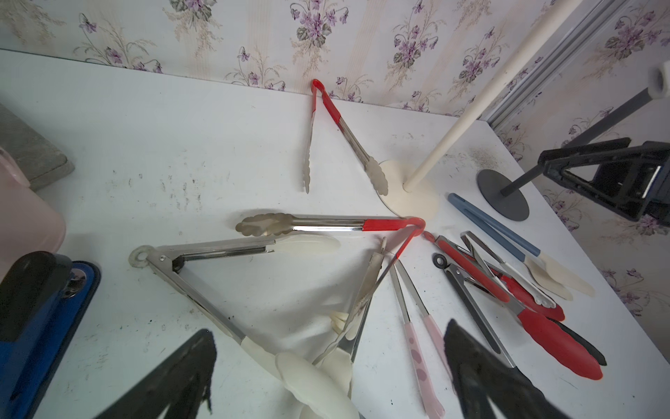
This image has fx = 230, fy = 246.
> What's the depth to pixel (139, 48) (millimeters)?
402
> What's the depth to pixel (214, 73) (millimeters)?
468
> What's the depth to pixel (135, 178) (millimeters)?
311
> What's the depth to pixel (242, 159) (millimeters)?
381
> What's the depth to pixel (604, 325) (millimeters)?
449
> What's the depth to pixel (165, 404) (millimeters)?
69
